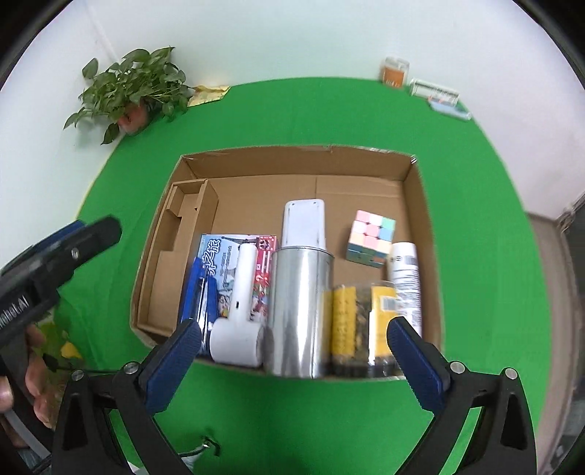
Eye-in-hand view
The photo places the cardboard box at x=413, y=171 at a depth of 38 cm.
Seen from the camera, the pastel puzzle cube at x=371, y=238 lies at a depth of 34 cm.
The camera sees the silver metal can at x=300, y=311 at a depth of 28 cm.
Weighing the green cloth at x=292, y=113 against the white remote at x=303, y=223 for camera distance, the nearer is the white remote.
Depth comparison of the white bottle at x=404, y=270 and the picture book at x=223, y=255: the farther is the picture book.
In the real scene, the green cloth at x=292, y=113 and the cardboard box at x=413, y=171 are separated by 38 cm, point to point.
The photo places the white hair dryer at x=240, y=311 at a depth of 31 cm.
